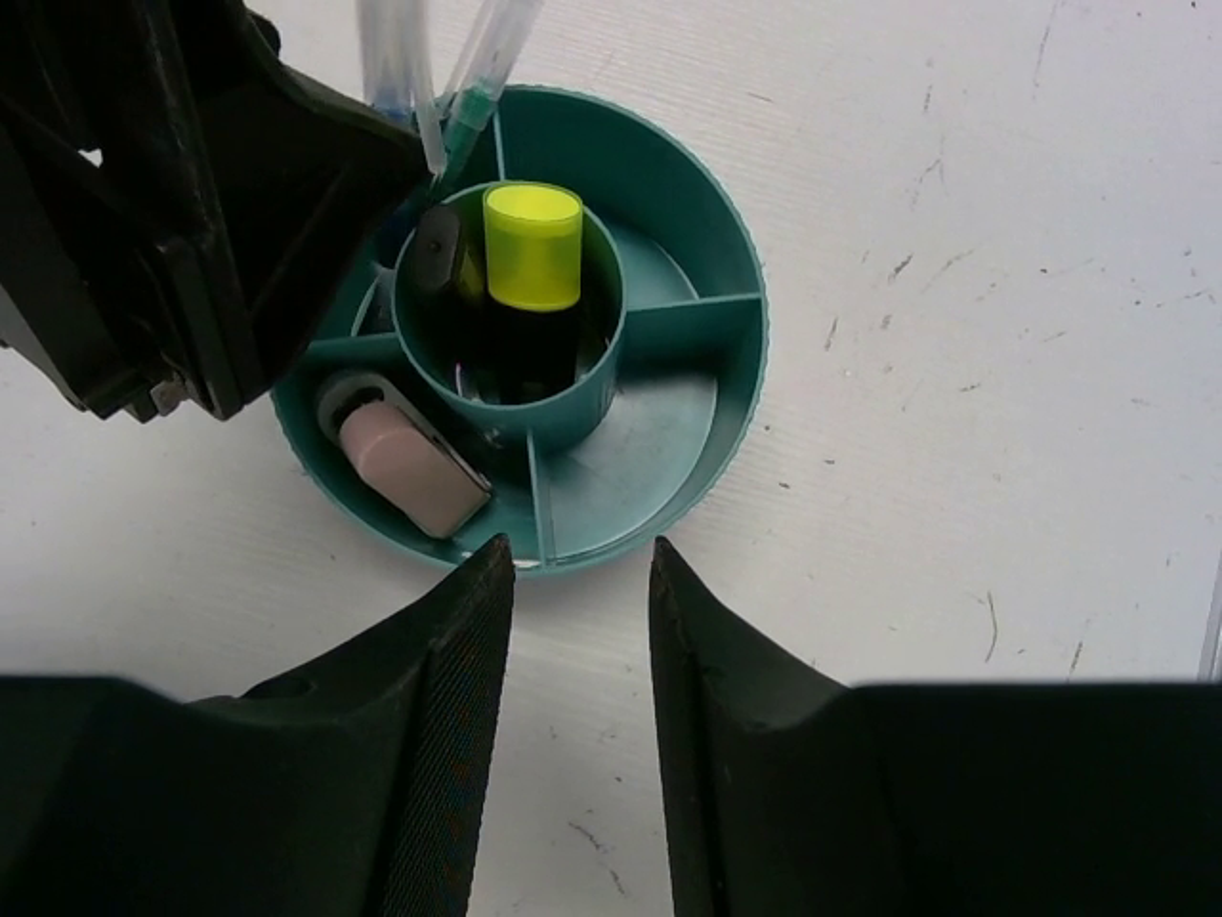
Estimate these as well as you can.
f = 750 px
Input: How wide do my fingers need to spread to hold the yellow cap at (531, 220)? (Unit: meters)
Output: 0.024 m.
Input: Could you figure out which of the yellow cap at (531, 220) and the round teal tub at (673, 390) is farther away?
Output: The round teal tub.
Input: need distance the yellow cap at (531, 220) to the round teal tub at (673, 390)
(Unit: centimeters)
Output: 11.4 cm.
